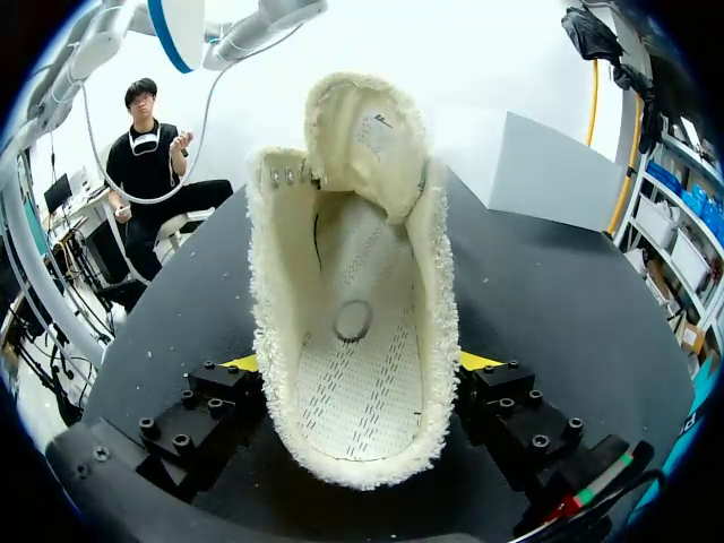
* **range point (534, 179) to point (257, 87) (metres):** 1.66
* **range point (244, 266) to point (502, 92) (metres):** 1.34
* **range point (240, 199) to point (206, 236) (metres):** 0.10
